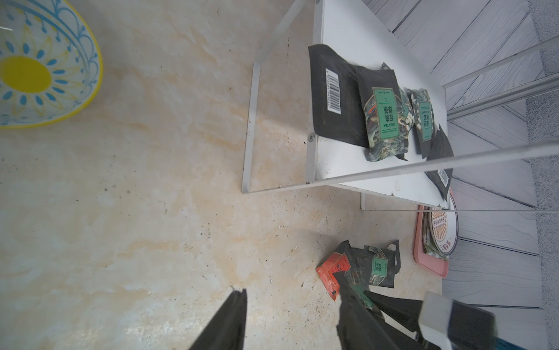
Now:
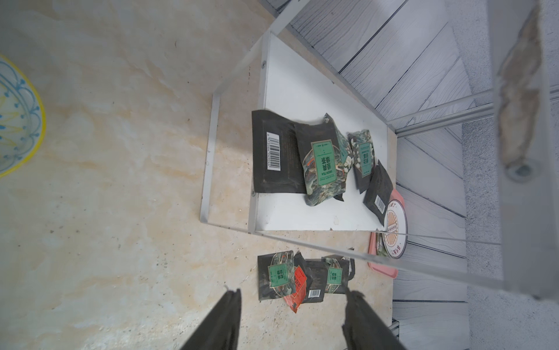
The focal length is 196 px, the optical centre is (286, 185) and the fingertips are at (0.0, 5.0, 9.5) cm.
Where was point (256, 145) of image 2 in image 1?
[315, 82]
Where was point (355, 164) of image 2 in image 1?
[416, 125]
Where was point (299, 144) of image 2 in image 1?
[360, 87]
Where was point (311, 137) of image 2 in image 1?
[372, 82]
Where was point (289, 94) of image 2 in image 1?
[347, 34]
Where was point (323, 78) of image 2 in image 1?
[381, 24]
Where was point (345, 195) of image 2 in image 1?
[407, 156]
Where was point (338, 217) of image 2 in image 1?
[399, 183]
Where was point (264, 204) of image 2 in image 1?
[324, 150]
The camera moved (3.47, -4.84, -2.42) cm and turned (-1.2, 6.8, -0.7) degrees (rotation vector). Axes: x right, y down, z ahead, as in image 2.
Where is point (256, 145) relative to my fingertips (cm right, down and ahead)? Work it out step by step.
Match in image 1: (315, 82)
Lens distortion: small
With the camera's turn undone = (315, 82) rotated by (1.2, -6.8, 0.7) degrees = (293, 78)
Parallax in y = 78 - 145 = -67 px
Pixels from centre = 78 - 185 = -107 px
Depth = (focal length * move down - pixels from centre * move ahead) / parallax = (196 * (-4.84) - (-107) * (-2.42)) / (-67) = (-948.64 - 258.94) / (-67) = -1207.58 / (-67) = 18.0 cm
Right of the camera ≈ -2.7 cm
Down from the camera ≈ -3.4 cm
From the fingertips = (right, down, depth) - fingertips = (-2.7, -3.4, 18.0) - (0.0, 5.0, 9.5) = (-2.7, -8.4, 8.5) cm
If I closed now, would that point be between the fingertips? no
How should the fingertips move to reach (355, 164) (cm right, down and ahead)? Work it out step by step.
Match in image 1: (416, 125)
Lens distortion: small
With the camera's turn undone = (416, 125) rotated by (1.2, -6.8, 0.7) degrees = (386, 126)
Parallax in y = 126 - 164 = -38 px
Pixels from centre = 126 - 185 = -59 px
Depth = (focal length * move down - pixels from centre * move ahead) / parallax = (196 * (-4.84) - (-59) * (-2.42)) / (-38) = (-948.64 - 142.78) / (-38) = -1091.42 / (-38) = 28.7 cm
Right of the camera ≈ 10.2 cm
Down from the camera ≈ -2.8 cm
From the fingertips = (right, down, depth) - fingertips = (10.2, -2.8, 28.7) - (0.0, 5.0, 9.5) = (10.2, -7.8, 19.2) cm
If I closed now, would that point be between the fingertips? no
